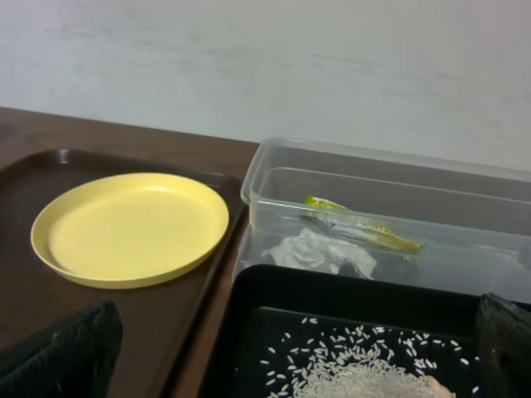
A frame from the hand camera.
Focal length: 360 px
fingertips to the yellow plate at column 132, row 228 along approach axis:
26 centimetres
sideways move to the yellow plate at column 132, row 228:
17 centimetres left
the black tray at column 7, row 296 offset left or right:
23 centimetres left
gripper advance to level with the black tray at column 7, row 296:
16 centimetres
